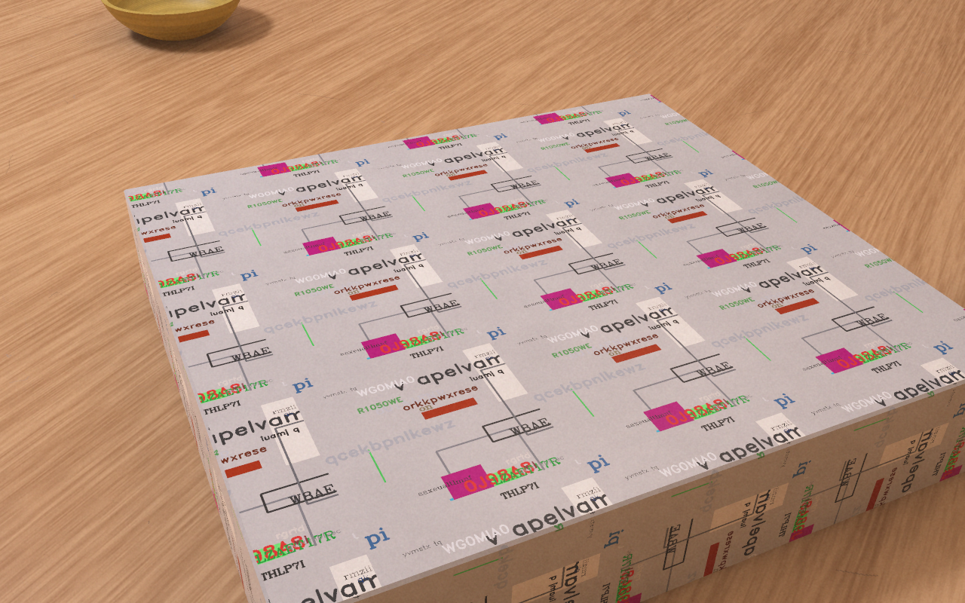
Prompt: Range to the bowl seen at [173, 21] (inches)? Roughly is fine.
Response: 22 inches

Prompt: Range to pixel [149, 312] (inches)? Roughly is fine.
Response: 14 inches

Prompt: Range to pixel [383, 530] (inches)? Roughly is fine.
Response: 9 inches

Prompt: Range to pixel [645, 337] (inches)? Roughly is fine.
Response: 11 inches

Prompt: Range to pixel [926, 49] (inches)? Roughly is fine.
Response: 23 inches

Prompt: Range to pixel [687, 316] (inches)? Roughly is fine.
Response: 11 inches

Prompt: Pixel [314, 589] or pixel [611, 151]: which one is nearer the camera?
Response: Pixel [314, 589]

